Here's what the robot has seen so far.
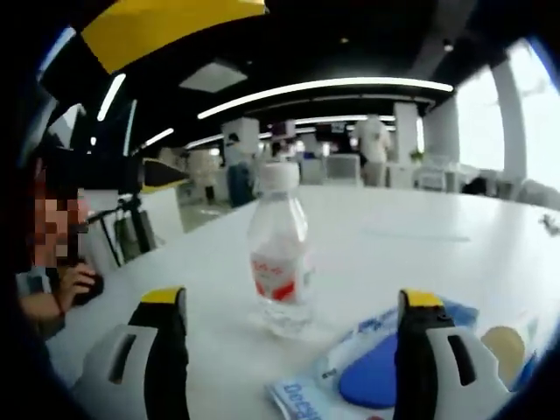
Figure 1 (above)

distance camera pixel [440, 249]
0.287 m.
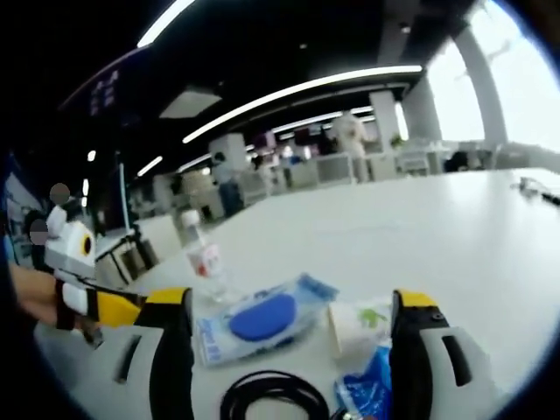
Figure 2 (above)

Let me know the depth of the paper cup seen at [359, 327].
0.145 m.
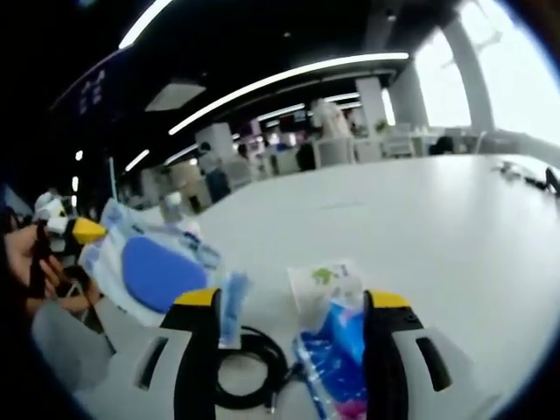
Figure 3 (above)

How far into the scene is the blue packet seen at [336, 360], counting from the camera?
0.129 m.
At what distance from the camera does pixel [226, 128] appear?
4.845 m.
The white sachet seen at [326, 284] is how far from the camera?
0.189 m.
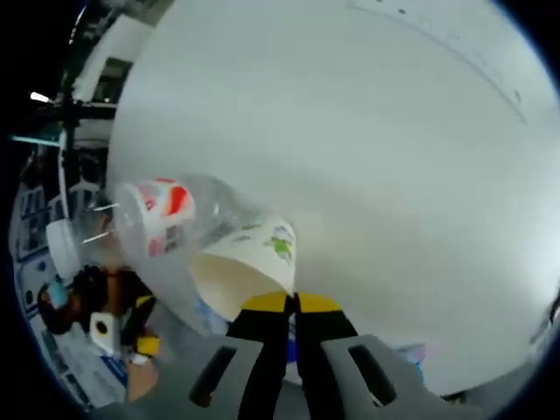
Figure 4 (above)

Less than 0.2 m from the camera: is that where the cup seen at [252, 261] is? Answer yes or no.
Yes.
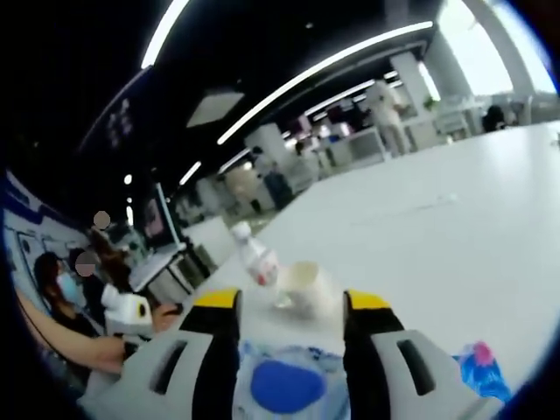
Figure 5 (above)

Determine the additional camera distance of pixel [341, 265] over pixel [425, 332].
0.218 m.
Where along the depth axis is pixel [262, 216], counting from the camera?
4.311 m.
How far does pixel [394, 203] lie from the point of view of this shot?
0.475 m.
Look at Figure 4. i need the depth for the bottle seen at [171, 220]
0.106 m.
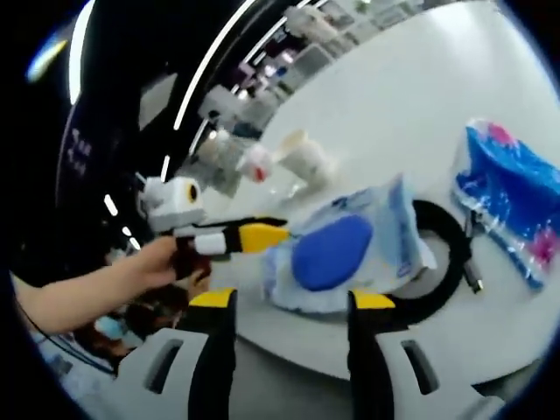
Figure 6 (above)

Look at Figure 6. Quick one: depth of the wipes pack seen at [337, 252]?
0.172 m.
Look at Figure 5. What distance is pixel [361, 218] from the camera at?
0.500 m.
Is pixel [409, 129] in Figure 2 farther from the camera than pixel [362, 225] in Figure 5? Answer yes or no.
Yes.
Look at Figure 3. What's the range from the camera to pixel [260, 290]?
0.272 m.
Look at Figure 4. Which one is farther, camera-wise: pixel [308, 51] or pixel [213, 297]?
Pixel [308, 51].
